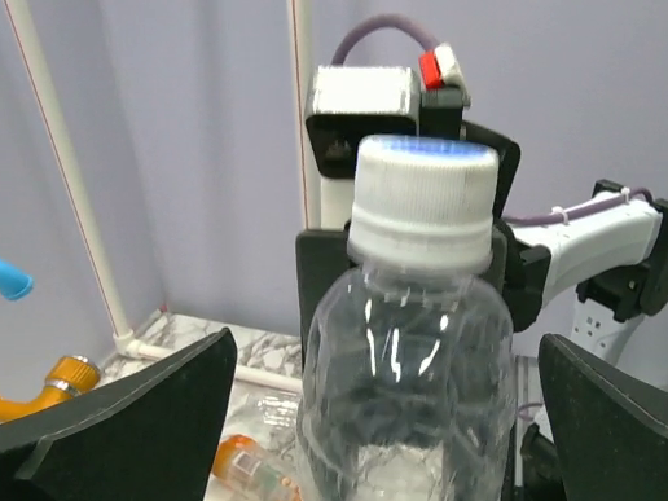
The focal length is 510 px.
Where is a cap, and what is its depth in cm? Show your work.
Position in the image: (423, 196)
Opposite edges: (355, 196), (490, 211)
Span in pixels = sqrt((490 - 355)**2 + (211 - 196)**2) = 136 px
Real span ~ 2.8 cm
Depth = focal length * real span / span in pixels = 510 * 2.8 / 136 = 10.5 cm
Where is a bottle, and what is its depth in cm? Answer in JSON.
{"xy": [409, 404], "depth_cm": 10.9}
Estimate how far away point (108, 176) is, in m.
0.858
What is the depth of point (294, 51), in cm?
56.9
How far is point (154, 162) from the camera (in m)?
0.921
